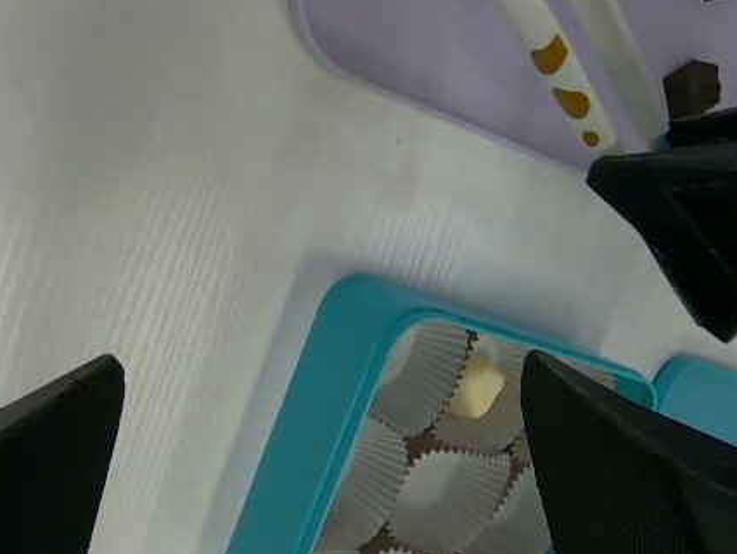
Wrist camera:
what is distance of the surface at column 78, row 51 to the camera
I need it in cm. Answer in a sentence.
From where the picture was taken, the surface at column 78, row 51 is about 23.7 cm away.
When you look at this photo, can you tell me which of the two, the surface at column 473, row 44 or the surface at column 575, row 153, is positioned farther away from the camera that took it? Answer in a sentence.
Of the surface at column 473, row 44 and the surface at column 575, row 153, the more distant from the viewpoint is the surface at column 575, row 153.
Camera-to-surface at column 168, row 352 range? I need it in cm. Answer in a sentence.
The z-distance from the camera to the surface at column 168, row 352 is 28.5 cm.
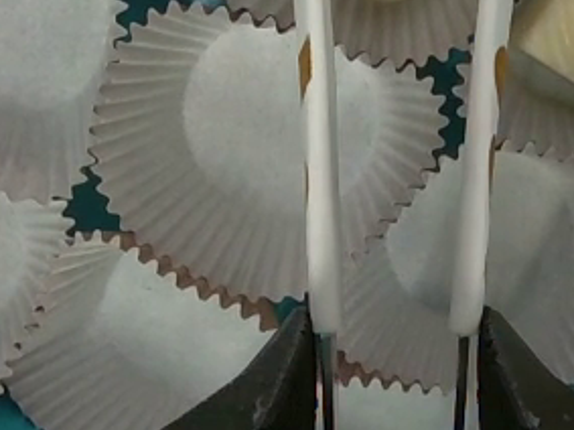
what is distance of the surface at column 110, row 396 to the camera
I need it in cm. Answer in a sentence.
From where the picture was taken, the surface at column 110, row 396 is about 20.9 cm away.
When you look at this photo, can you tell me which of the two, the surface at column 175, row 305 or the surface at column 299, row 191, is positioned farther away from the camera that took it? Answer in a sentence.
Of the surface at column 175, row 305 and the surface at column 299, row 191, the more distant from the viewpoint is the surface at column 175, row 305.
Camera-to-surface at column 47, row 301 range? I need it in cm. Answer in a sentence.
The z-distance from the camera to the surface at column 47, row 301 is 19.1 cm.
